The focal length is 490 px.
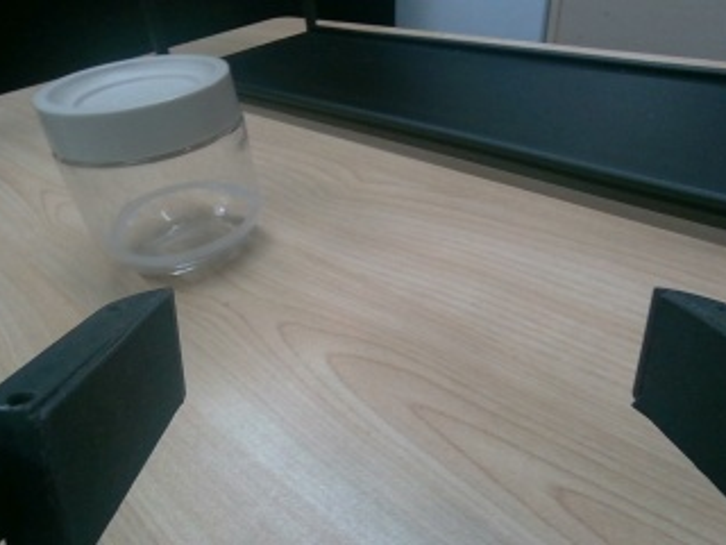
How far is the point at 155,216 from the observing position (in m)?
0.203

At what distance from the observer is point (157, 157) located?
18.8cm

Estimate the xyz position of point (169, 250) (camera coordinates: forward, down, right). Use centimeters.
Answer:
(21.4, -0.9, -8.4)

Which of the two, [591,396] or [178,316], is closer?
[591,396]

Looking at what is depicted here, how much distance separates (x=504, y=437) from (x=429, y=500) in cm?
3.2

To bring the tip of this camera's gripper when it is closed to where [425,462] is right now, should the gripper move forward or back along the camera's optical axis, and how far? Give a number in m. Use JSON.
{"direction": "forward", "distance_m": 0.039}

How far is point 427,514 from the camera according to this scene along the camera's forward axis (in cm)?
13.9

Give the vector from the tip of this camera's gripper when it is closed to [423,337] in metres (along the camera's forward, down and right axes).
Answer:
(0.081, 0.019, 0.014)

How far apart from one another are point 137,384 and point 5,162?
0.392m

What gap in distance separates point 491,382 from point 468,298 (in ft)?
0.148

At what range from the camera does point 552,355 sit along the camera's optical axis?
7.09 inches

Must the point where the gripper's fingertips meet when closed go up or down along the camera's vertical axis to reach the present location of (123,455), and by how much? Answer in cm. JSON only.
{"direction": "down", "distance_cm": 2.0}

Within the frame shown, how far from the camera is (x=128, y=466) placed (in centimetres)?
7.2

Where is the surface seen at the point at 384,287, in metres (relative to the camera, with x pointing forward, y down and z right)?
(0.219, 0.007, 0.010)

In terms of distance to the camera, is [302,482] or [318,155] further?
[318,155]

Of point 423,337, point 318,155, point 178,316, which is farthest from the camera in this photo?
point 318,155

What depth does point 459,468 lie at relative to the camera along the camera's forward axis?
14.8 cm

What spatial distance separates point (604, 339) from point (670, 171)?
0.127 m

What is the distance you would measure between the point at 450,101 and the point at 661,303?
313 mm

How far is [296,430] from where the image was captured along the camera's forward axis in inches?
6.47

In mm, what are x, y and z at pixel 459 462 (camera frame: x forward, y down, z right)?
(150, 58, 29)

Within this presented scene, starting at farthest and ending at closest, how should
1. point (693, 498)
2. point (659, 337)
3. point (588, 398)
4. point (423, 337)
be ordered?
point (423, 337)
point (588, 398)
point (693, 498)
point (659, 337)

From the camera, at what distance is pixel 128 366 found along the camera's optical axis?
68 mm

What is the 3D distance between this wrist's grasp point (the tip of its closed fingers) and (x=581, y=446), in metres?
0.084

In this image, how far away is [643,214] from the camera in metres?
0.249

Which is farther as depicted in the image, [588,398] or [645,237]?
[645,237]

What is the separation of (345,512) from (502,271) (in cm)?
12.5
